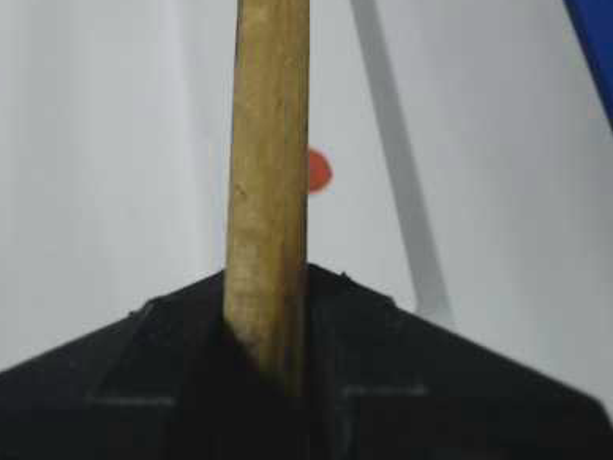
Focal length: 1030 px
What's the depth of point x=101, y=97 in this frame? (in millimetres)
358
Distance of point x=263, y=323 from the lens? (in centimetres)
13
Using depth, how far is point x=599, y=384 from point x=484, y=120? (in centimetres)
10
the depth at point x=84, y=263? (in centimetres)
33
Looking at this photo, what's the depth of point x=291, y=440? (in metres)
0.12
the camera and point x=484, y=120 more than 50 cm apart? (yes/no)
No.
